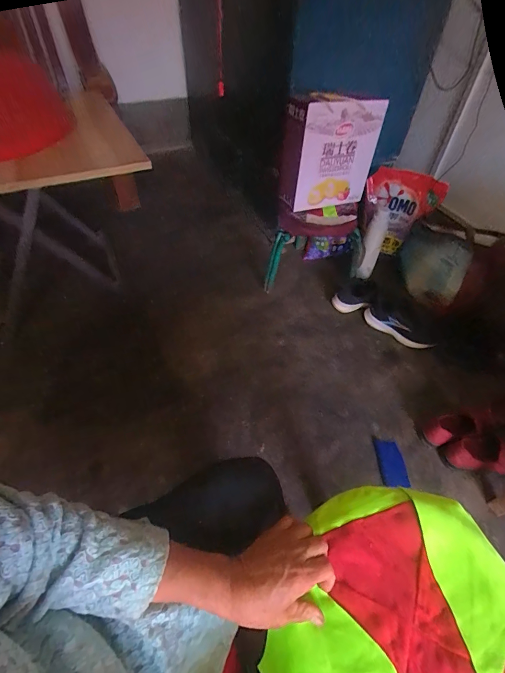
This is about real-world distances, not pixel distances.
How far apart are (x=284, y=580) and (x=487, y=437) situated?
2.491 feet

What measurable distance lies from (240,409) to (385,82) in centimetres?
107.2

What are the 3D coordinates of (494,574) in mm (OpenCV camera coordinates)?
(285, 280, 396)

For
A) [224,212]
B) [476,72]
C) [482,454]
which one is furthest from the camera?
[224,212]

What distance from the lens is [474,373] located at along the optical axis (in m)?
0.97

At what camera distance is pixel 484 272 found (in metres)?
1.06

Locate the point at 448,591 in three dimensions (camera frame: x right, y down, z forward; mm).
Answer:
(223, 291, 383)

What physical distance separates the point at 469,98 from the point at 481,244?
1.396 ft

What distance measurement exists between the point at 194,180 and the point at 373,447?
0.97m

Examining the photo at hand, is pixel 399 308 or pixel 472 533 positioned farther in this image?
pixel 399 308

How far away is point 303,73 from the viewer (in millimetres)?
838

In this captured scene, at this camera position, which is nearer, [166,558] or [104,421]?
[166,558]

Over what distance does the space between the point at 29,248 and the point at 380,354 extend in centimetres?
110.1

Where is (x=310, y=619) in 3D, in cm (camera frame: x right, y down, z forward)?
(6.2, 30.6, 36.3)

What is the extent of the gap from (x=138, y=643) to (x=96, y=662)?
0.194ft

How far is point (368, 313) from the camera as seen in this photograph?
1141 mm

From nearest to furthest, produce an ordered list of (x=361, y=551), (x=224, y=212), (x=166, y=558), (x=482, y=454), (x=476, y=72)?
(x=166, y=558) < (x=361, y=551) < (x=482, y=454) < (x=476, y=72) < (x=224, y=212)

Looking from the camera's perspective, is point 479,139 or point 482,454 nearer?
point 482,454

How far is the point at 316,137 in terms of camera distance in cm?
89.3

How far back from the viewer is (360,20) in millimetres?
839

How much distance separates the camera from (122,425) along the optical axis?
2.969ft

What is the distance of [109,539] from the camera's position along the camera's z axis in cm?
33.7

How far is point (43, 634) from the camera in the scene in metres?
0.31
